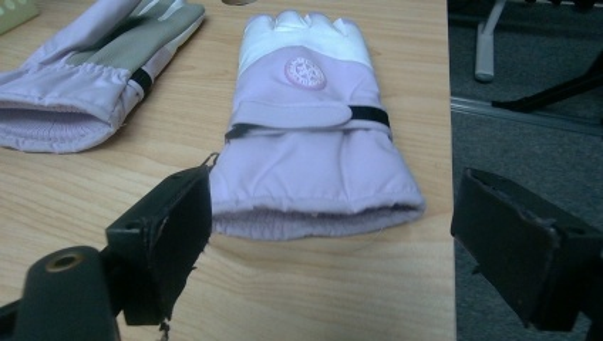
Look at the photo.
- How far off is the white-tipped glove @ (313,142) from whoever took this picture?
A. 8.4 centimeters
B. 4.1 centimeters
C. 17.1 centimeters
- C. 17.1 centimeters
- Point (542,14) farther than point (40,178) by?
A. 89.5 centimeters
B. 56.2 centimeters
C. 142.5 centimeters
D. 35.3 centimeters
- C. 142.5 centimeters
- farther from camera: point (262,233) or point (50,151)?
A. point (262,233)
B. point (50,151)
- B. point (50,151)
